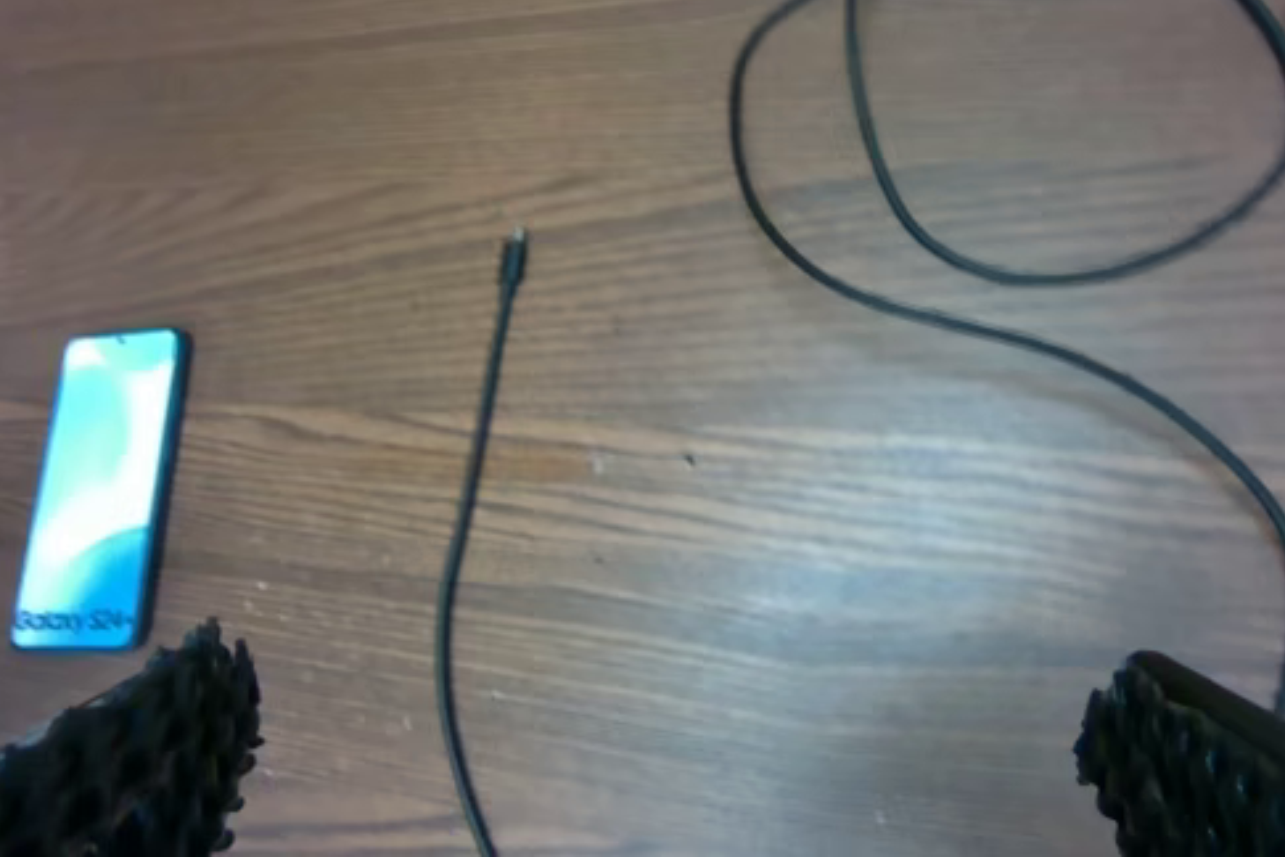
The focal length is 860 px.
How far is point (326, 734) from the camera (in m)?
0.37
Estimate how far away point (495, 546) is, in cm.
37.1
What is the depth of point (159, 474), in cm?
41.5
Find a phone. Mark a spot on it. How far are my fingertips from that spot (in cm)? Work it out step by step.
Where the fingertips would meet: pixel (693, 692), depth ~ 9.5 cm
Phone: pixel (96, 535), depth ~ 41.2 cm
Forward = object depth - fingertip depth = 41.2 - 9.5 = 31.7 cm
Right of the fingertips ~ -28.9 cm
Down from the fingertips ~ 4.2 cm
Total distance = sqrt(forward**2 + right**2 + down**2) = sqrt(31.7**2 + (-28.9)**2 + 4.2**2) = 43.1 cm
